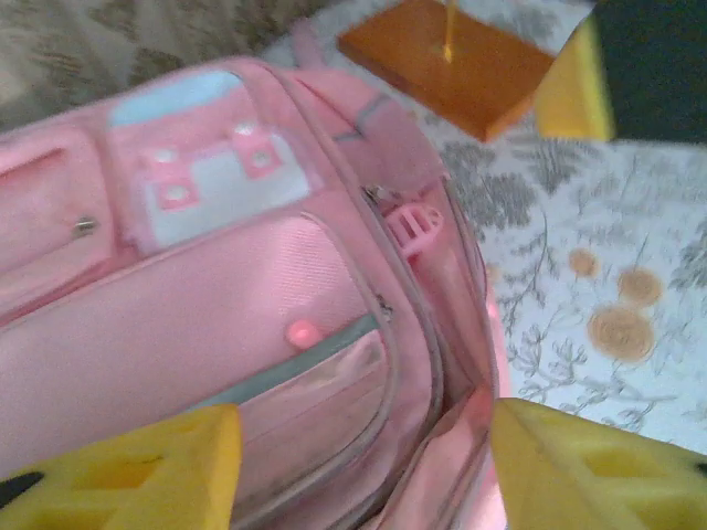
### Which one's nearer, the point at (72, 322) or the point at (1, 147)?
The point at (72, 322)

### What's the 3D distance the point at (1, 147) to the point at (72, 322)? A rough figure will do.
19 cm

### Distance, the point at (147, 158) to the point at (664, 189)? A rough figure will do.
39 cm

